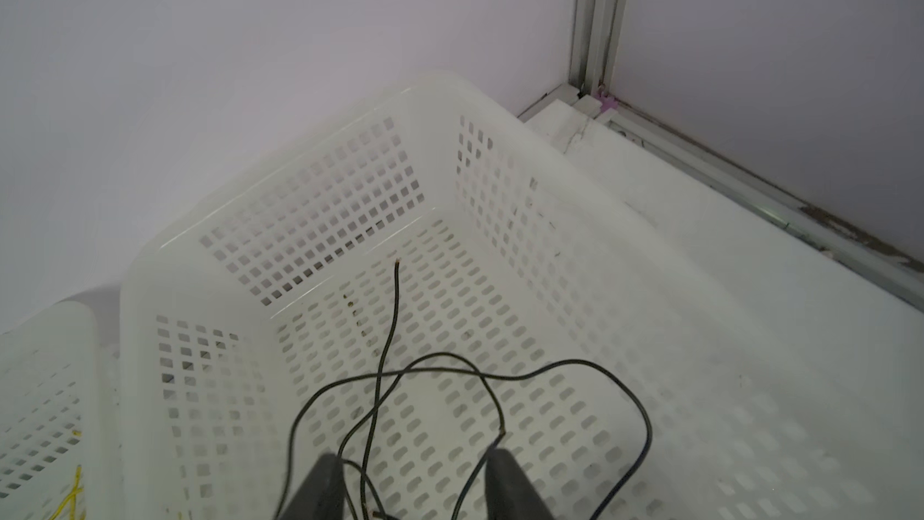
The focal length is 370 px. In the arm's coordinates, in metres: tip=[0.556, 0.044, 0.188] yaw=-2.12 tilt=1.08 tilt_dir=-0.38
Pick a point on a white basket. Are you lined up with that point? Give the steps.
White basket: at (778, 498)
Going straight down, the gripper lands at: (487, 498)
Gap right in the image: about 0.124 m
Gap up in the image: about -0.005 m
Image right, in the arm's axes = (cos(yaw), sin(yaw)) = (cos(-2.12), sin(-2.12)) = (-0.522, -0.853)
Image up, in the arm's axes = (-sin(yaw), cos(yaw)) = (0.853, -0.522)
Move = gap right * image right + gap up * image up = 0.124 * (-0.522, -0.853) + (-0.005) * (0.853, -0.522) = (-0.069, -0.103) m
Goal = tip + move = (0.556, 0.044) + (-0.069, -0.103) = (0.487, -0.059) m
Distance to move = sqrt((-0.069)^2 + (-0.103)^2) = 0.124 m
Lined up (within 0.02 m)? 0.124 >= 0.02, so no
